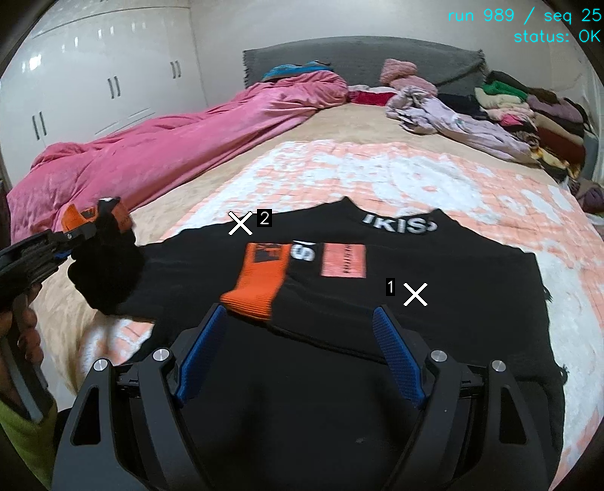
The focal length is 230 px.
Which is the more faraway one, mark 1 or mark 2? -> mark 2
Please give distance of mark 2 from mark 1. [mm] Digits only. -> 227
